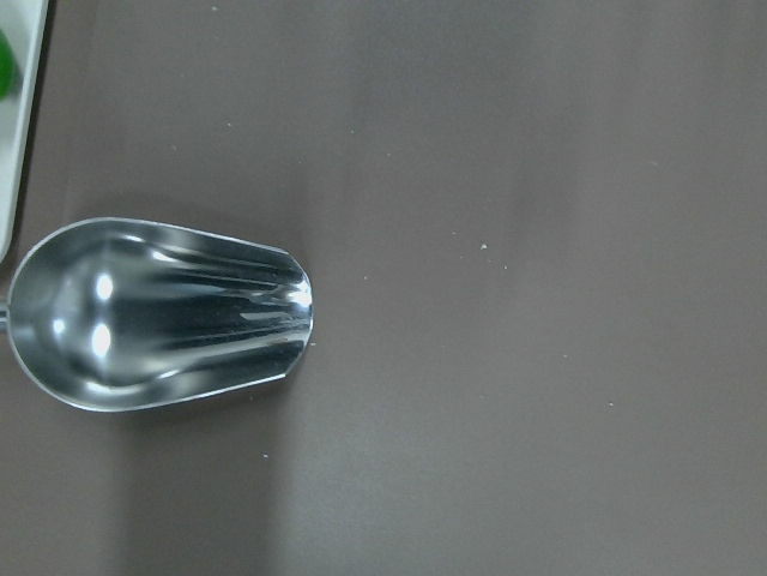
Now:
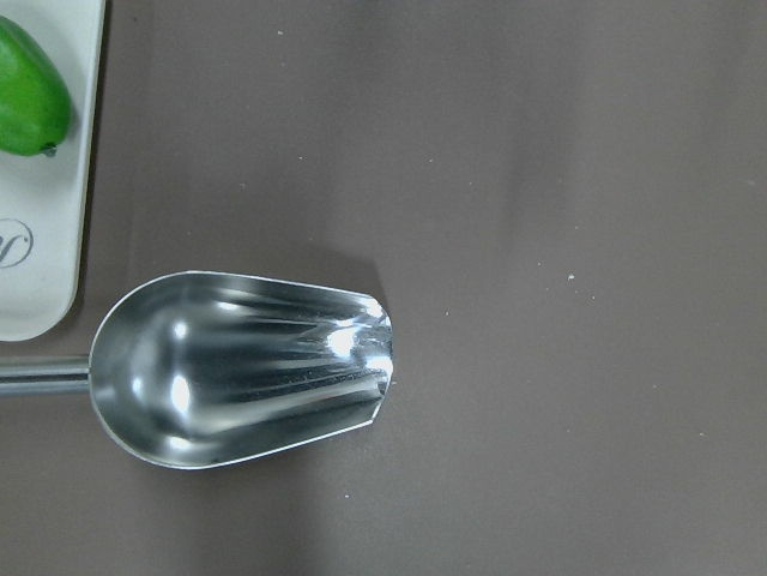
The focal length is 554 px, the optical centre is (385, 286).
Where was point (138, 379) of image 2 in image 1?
[58, 322]
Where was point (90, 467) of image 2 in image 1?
[13, 415]
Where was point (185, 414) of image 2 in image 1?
[103, 359]
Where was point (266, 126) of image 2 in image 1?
[200, 92]
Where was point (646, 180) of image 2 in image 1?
[556, 159]
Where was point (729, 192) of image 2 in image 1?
[633, 173]
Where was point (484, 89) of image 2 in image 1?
[406, 67]
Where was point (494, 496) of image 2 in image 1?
[408, 458]
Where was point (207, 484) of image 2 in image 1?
[128, 436]
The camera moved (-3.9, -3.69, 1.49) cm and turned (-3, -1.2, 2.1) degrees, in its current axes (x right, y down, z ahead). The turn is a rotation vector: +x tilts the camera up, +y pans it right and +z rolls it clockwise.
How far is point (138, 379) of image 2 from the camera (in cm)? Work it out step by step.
Match in image 1: (58, 322)
Lens distortion: small
Without the rotation = (58, 322) rotated by (3, 1.2, -2.1) degrees = (75, 304)
Shift in y = 304 - 379 = -75 px
Pixels from centre = 304 - 286 = 18 px
Depth = (focal length * move down - pixels from centre * move ahead) / shift = (554 * (-3.69) - 18 * 1.49) / (-75) = (-2044.26 - 26.82) / (-75) = -2071.08 / (-75) = 27.6 cm
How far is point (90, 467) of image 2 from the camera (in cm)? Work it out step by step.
Match in image 1: (13, 415)
Lens distortion: small
Without the rotation = (13, 415) rotated by (3, 1.2, -2.1) degrees = (38, 396)
Shift in y = 396 - 467 = -71 px
Pixels from centre = 396 - 286 = 110 px
Depth = (focal length * move down - pixels from centre * move ahead) / shift = (554 * (-3.69) - 110 * 1.49) / (-71) = (-2044.26 - 163.9) / (-71) = -2208.16 / (-71) = 31.1 cm
